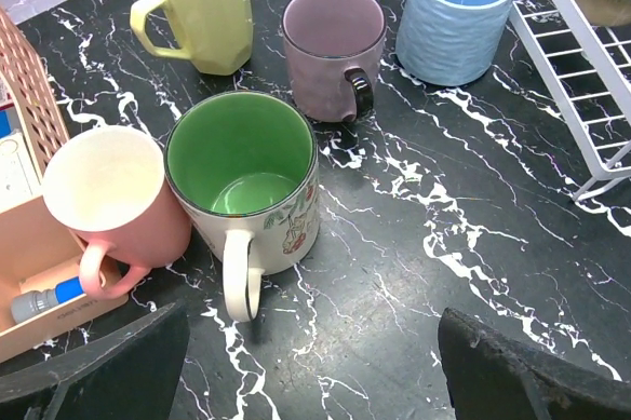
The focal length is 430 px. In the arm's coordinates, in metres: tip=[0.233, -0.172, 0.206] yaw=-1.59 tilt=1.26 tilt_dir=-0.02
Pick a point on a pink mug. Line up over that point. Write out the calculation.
Pink mug: pixel (106, 191)
Going straight down, the gripper lands at: (313, 382)
Offset right in the image ≈ -0.146 m
Offset up in the image ≈ 0.116 m
Image right, in the arm's axes = (cos(yaw), sin(yaw)) = (cos(-1.59), sin(-1.59)) = (-0.019, -1.000)
Image up, in the arm's axes = (-sin(yaw), cos(yaw)) = (1.000, -0.019)
Move = offset right * image right + offset up * image up = -0.146 * (-0.019, -1.000) + 0.116 * (1.000, -0.019) = (0.119, 0.144) m
Target = tip + move = (0.233, -0.172) + (0.119, 0.144) = (0.352, -0.028) m
Distance to move = sqrt(0.119^2 + 0.144^2) = 0.187 m
Lined up before moving (within 0.02 m)? 0.187 >= 0.02, so no
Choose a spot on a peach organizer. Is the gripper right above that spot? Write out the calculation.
Peach organizer: pixel (29, 253)
Going straight down, the gripper lands at: (313, 382)
Offset right in the image ≈ -0.230 m
Offset up in the image ≈ 0.093 m
Image right, in the arm's axes = (cos(yaw), sin(yaw)) = (cos(-1.59), sin(-1.59)) = (-0.019, -1.000)
Image up, in the arm's axes = (-sin(yaw), cos(yaw)) = (1.000, -0.019)
Move = offset right * image right + offset up * image up = -0.230 * (-0.019, -1.000) + 0.093 * (1.000, -0.019) = (0.097, 0.228) m
Target = tip + move = (0.233, -0.172) + (0.097, 0.228) = (0.330, 0.056) m
Distance to move = sqrt(0.097^2 + 0.228^2) = 0.248 m
Lined up (within 0.02 m)? 0.248 >= 0.02, so no
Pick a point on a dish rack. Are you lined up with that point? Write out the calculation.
Dish rack: pixel (606, 76)
Going straight down, the gripper lands at: (313, 382)
Offset right in the image ≈ 0.213 m
Offset up in the image ≈ 0.206 m
Image right, in the arm's axes = (cos(yaw), sin(yaw)) = (cos(-1.59), sin(-1.59)) = (-0.019, -1.000)
Image up, in the arm's axes = (-sin(yaw), cos(yaw)) = (1.000, -0.019)
Move = offset right * image right + offset up * image up = 0.213 * (-0.019, -1.000) + 0.206 * (1.000, -0.019) = (0.202, -0.217) m
Target = tip + move = (0.233, -0.172) + (0.202, -0.217) = (0.435, -0.389) m
Distance to move = sqrt(0.202^2 + (-0.217)^2) = 0.296 m
Lined up (within 0.02 m)? 0.296 >= 0.02, so no
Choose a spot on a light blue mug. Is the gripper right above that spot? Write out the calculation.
Light blue mug: pixel (447, 40)
Going straight down, the gripper lands at: (313, 382)
Offset right in the image ≈ 0.118 m
Offset up in the image ≈ 0.295 m
Image right, in the arm's axes = (cos(yaw), sin(yaw)) = (cos(-1.59), sin(-1.59)) = (-0.019, -1.000)
Image up, in the arm's axes = (-sin(yaw), cos(yaw)) = (1.000, -0.019)
Move = offset right * image right + offset up * image up = 0.118 * (-0.019, -1.000) + 0.295 * (1.000, -0.019) = (0.293, -0.124) m
Target = tip + move = (0.233, -0.172) + (0.293, -0.124) = (0.526, -0.296) m
Distance to move = sqrt(0.293^2 + (-0.124)^2) = 0.318 m
Lined up (within 0.02 m)? 0.318 >= 0.02, so no
